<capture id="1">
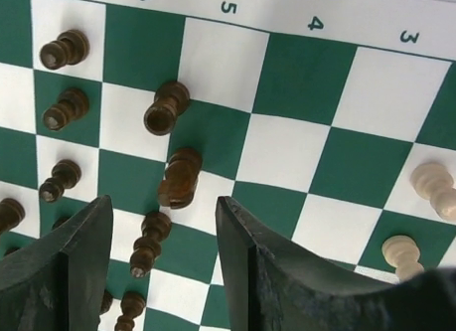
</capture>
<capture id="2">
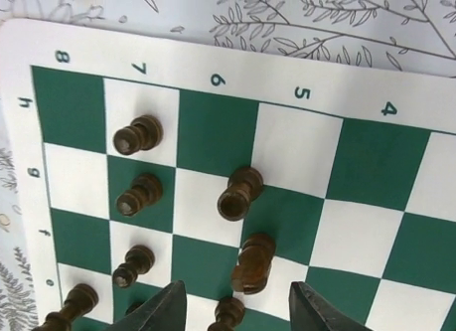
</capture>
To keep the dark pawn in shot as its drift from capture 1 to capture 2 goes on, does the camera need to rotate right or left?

Right.

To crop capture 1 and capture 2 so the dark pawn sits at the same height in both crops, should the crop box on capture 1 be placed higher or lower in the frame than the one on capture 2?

Higher.

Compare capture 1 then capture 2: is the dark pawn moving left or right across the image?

Right.

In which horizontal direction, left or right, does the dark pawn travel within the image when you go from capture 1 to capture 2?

Right.

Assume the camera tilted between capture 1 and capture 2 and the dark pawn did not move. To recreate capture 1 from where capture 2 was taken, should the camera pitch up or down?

Down.

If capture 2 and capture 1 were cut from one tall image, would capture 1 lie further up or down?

Down.

